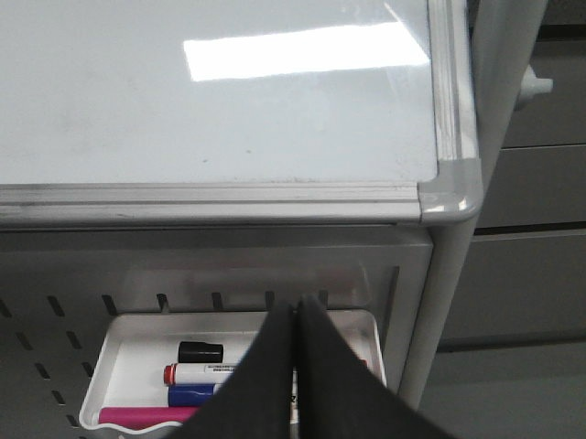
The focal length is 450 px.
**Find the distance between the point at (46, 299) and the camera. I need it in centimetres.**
32.8 cm

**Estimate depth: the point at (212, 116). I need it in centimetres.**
23.2 cm

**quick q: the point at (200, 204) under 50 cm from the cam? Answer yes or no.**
yes

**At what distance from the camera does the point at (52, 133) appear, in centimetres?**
22.7 cm

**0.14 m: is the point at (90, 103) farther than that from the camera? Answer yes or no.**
yes

